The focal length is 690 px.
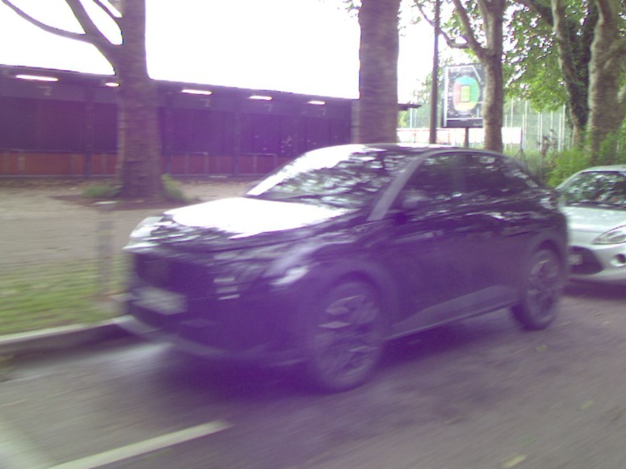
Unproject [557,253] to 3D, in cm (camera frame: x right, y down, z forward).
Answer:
(229, 16, 669)

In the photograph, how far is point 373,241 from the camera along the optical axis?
484cm

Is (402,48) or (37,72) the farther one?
(37,72)

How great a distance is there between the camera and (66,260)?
7902 millimetres

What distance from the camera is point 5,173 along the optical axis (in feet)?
69.1

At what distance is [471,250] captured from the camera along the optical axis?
563cm

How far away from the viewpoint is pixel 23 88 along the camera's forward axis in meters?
19.7

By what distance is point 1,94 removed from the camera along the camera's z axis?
2058cm

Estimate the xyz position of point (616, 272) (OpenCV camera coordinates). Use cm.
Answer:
(340, 39, 808)

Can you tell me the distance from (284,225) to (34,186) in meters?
14.4

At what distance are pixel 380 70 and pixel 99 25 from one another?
322 inches

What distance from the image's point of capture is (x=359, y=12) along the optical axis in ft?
31.0

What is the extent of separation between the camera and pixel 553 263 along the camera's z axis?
6.68 meters

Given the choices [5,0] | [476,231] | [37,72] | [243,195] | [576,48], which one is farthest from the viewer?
[576,48]

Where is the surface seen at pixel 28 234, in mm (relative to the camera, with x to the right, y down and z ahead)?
(-4045, 5, 9577)

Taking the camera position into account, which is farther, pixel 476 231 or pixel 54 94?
pixel 54 94

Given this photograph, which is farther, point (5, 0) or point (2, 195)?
point (2, 195)

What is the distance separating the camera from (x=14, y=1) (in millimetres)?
13081

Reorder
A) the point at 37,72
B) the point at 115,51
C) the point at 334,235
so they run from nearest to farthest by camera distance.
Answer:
the point at 334,235 → the point at 115,51 → the point at 37,72

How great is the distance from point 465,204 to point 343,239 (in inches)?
61.0

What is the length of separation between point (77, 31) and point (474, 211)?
35.6ft

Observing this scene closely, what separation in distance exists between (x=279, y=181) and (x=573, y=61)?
2531cm

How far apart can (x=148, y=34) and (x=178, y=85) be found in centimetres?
656
